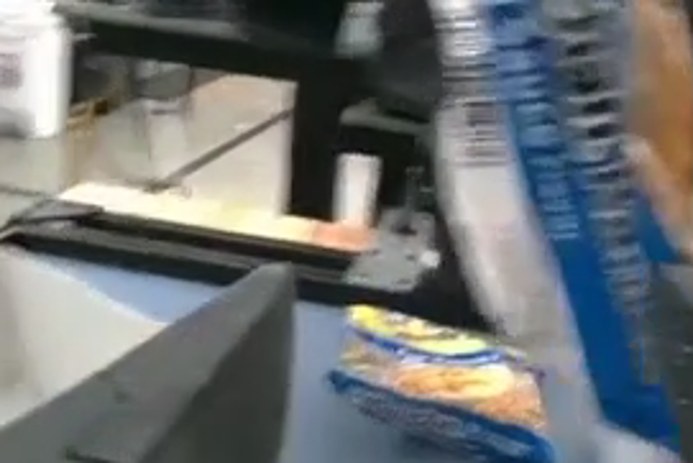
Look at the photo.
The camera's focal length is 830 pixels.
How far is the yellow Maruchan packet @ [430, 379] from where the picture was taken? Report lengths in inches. Approx. 18.6 in.
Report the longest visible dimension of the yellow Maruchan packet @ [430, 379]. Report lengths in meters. Approx. 0.120 m.
